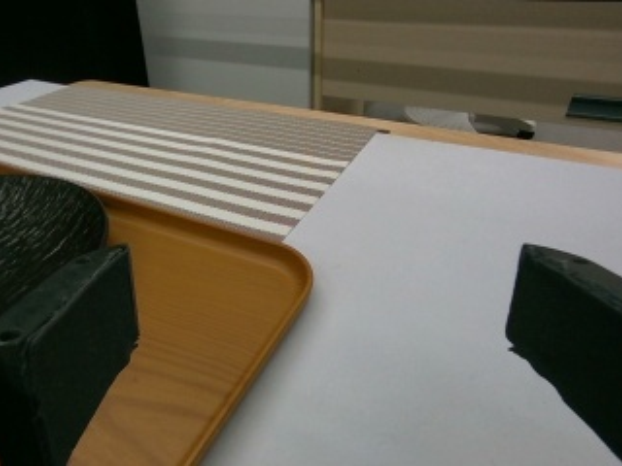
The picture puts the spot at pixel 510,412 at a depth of 17.9 centimeters.
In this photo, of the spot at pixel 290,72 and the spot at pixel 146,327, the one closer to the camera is the spot at pixel 146,327.
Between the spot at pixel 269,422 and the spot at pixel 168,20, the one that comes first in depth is the spot at pixel 269,422.
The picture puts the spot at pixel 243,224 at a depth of 29.2 centimeters.
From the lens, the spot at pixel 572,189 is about 33.9 centimeters away.
